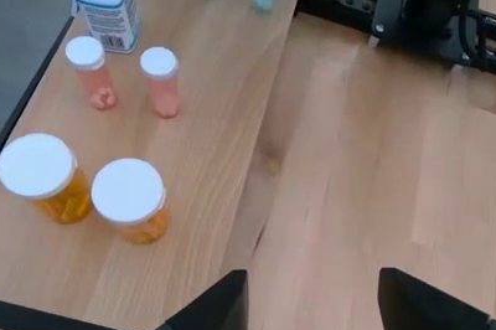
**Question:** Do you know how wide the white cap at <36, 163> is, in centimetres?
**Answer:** 4.2 centimetres.

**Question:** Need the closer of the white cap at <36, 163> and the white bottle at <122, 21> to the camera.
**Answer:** The white cap.

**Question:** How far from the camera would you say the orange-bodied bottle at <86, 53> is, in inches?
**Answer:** 11.7 inches.

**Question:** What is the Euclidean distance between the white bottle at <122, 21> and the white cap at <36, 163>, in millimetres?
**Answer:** 160 millimetres.

